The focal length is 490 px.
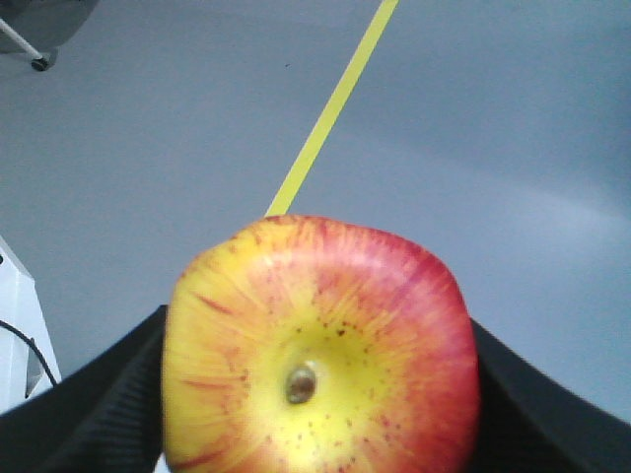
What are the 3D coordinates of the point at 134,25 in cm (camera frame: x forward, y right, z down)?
(204.4, -74.0, -80.6)

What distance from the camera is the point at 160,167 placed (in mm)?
1597

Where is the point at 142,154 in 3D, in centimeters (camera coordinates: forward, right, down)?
(164.5, -57.2, -21.9)

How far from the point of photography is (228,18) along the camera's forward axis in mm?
1914

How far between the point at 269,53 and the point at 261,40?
0.280ft

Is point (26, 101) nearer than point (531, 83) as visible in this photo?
No

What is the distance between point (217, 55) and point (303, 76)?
14.80 inches

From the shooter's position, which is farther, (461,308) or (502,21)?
(502,21)

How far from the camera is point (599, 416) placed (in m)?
0.079

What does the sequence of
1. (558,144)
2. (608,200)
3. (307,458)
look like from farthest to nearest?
(558,144)
(608,200)
(307,458)

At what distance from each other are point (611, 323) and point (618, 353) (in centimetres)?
6.4

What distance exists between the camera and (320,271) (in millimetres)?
100

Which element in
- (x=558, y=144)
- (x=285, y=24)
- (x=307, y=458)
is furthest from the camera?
(x=285, y=24)

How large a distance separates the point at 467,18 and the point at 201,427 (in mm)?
1772

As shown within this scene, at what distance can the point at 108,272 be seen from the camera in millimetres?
1433

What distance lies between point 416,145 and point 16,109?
5.065ft

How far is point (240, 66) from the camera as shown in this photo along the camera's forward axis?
175.8cm

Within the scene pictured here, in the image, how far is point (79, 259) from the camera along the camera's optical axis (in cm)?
148.0

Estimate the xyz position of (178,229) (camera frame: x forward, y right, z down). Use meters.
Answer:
(1.457, -0.400, 0.029)

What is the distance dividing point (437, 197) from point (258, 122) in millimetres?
638

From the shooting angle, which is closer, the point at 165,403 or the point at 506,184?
the point at 165,403

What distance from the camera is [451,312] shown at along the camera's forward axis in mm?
99

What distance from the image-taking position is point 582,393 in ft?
3.318
